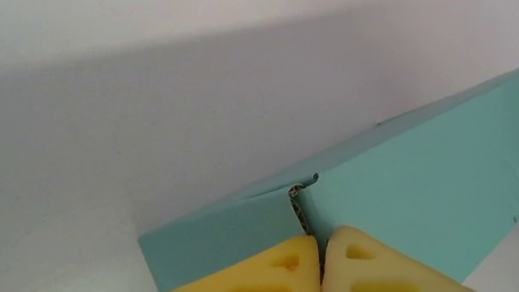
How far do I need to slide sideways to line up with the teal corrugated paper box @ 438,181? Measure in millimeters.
31 to the right

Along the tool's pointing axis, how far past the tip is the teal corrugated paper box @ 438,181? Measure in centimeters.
3

